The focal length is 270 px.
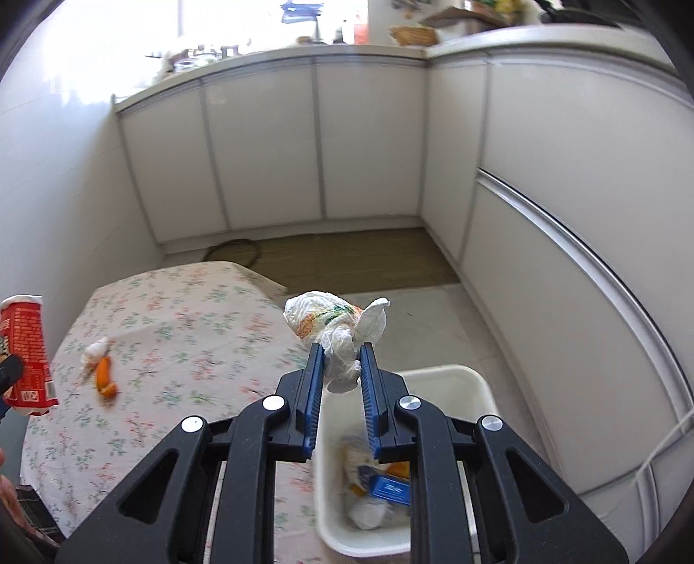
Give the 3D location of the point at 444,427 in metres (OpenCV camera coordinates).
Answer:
(0.029, 0.039, 0.064)

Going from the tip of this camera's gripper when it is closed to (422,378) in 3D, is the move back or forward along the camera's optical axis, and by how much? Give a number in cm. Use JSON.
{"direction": "forward", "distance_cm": 19.7}

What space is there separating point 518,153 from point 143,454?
0.817 meters

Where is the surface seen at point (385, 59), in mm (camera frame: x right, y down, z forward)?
(144, -772, 655)

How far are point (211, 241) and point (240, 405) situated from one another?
96.0 centimetres

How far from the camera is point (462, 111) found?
0.574 metres

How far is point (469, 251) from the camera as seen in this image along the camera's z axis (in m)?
0.708

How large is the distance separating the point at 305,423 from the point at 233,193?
103.1 cm

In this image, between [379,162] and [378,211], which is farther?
[378,211]

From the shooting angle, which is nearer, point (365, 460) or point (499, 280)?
point (365, 460)

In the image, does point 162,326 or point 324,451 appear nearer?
point 324,451

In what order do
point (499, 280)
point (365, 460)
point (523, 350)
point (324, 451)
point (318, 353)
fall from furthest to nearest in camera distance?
point (499, 280) > point (523, 350) > point (365, 460) > point (324, 451) > point (318, 353)

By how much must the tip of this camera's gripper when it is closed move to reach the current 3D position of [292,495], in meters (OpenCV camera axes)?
(-0.053, 0.178, 0.083)

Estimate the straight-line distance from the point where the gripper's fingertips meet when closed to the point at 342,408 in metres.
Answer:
0.234

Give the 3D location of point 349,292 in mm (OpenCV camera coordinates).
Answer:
(22, 14, 843)

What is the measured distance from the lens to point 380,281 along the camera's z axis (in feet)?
2.886

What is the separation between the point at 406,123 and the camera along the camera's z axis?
81.7 centimetres

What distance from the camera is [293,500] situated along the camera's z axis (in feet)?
0.683

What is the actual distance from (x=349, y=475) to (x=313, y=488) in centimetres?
20.5

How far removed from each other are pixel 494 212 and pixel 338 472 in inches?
25.22

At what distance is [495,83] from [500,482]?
0.692 meters

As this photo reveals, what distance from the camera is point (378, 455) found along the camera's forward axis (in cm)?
6.3

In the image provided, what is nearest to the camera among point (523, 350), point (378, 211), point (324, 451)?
point (324, 451)

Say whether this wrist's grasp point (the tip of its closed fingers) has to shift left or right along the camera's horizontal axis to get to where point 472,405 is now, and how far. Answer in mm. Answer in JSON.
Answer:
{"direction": "right", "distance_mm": 178}

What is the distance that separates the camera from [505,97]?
38.8 centimetres

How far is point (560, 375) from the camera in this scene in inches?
13.99

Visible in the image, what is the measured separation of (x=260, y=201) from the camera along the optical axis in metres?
0.968
